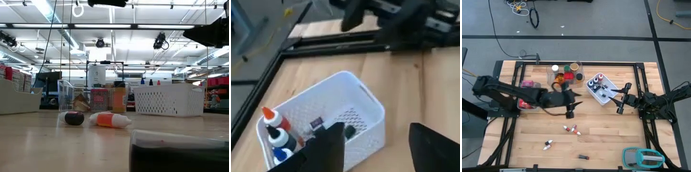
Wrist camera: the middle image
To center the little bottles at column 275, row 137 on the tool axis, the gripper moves 13.3 cm left and 12.4 cm down.
